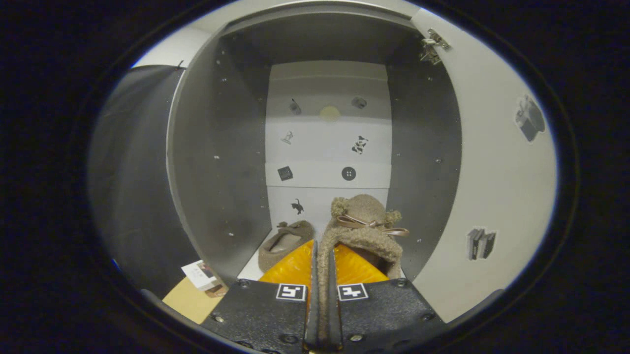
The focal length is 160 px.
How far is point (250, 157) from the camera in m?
0.354

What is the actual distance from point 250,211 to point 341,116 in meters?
0.366

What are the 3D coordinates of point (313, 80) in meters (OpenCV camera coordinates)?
(-0.018, -0.340, 0.376)

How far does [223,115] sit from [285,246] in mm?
329

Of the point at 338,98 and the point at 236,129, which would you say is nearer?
the point at 236,129

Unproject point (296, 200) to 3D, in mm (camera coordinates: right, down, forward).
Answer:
(-68, 57, 463)

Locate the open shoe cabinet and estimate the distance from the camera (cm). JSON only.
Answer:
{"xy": [216, 162], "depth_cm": 23.1}

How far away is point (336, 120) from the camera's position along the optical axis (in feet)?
1.326

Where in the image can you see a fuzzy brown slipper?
(364, 229)

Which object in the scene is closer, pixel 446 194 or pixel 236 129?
pixel 446 194

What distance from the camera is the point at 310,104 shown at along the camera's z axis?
397 mm

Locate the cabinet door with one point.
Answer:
(492, 187)

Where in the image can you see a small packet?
(199, 282)

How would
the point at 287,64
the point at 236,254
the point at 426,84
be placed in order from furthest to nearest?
the point at 287,64 > the point at 236,254 > the point at 426,84

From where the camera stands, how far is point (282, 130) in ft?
1.372

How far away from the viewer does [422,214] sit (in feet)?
0.804

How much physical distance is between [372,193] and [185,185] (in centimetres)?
43.2

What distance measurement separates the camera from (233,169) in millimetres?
284

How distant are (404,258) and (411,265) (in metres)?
0.039

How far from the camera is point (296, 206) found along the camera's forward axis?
469 mm

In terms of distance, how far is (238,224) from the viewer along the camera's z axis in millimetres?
302
